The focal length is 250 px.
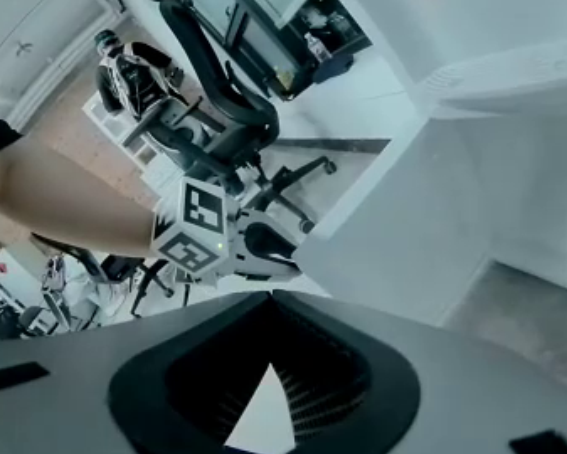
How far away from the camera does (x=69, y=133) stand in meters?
2.56

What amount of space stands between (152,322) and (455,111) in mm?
351

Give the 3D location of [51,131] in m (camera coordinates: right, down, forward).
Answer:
(-3.098, -1.085, 2.464)

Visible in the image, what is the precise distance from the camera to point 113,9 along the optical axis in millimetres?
2022

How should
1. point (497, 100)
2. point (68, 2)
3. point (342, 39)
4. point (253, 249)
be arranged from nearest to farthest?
point (497, 100), point (253, 249), point (342, 39), point (68, 2)

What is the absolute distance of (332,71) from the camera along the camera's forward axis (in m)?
1.01

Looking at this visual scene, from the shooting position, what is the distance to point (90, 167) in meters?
2.78

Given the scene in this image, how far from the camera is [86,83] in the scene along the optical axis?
2.42 meters

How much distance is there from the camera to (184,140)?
884mm

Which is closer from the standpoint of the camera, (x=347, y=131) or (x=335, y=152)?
(x=347, y=131)

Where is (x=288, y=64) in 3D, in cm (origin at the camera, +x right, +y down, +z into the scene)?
(4.1, -102.3, 139.8)

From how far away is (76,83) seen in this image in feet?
7.79

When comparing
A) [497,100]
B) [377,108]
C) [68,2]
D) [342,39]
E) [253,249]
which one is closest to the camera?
[497,100]

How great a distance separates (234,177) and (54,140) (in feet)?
10.46

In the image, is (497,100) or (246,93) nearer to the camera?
(497,100)

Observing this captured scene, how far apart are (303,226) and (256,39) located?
1.66 metres

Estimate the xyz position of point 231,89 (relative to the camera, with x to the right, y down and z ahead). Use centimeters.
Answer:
(-21.0, -54.1, 90.0)

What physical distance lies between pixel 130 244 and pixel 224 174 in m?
0.77

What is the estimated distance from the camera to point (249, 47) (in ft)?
6.23

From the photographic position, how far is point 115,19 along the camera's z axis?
2164 mm

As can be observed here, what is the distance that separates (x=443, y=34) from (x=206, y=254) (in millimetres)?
354

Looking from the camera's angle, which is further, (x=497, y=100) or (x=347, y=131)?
(x=347, y=131)

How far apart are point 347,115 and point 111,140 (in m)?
2.98
